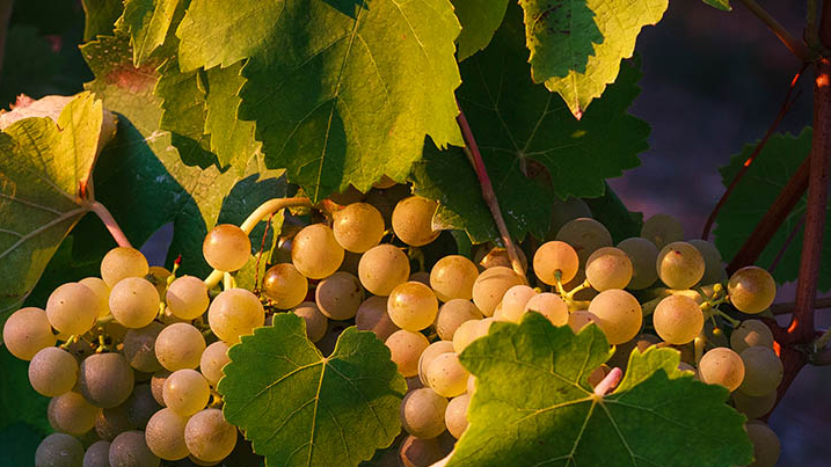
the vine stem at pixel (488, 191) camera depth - 18.4 inches
